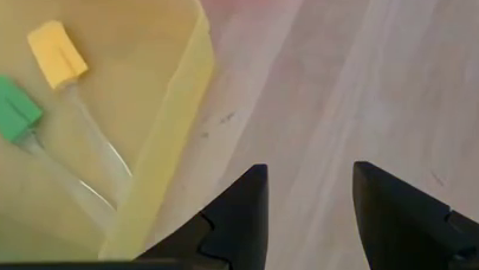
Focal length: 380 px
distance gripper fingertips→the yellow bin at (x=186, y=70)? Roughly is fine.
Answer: Approximately 158mm
